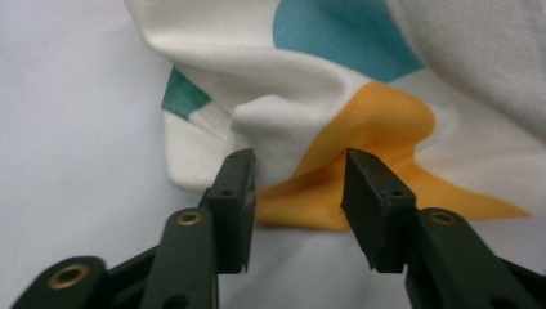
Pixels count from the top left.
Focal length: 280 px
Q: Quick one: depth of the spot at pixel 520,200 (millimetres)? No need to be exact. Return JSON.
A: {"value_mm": 91}
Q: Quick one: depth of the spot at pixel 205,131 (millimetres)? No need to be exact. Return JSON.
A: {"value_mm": 110}
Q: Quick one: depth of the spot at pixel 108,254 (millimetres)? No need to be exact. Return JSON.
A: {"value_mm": 115}
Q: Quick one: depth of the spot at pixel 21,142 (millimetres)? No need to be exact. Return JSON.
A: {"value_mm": 143}
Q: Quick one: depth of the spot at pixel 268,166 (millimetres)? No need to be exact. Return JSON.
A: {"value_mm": 96}
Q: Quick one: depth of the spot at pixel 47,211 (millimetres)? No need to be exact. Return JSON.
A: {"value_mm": 125}
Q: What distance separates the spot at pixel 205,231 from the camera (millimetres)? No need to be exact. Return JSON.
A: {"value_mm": 65}
